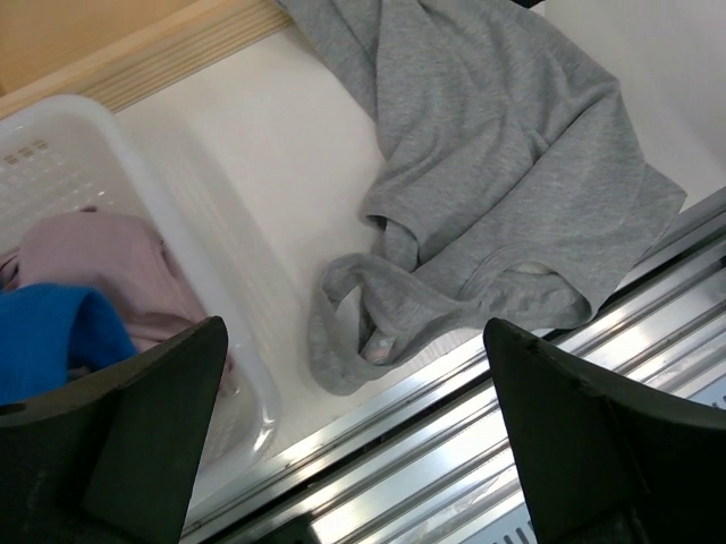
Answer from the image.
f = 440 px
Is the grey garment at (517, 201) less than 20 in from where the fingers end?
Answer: Yep.
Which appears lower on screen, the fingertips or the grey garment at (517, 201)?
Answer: The fingertips.
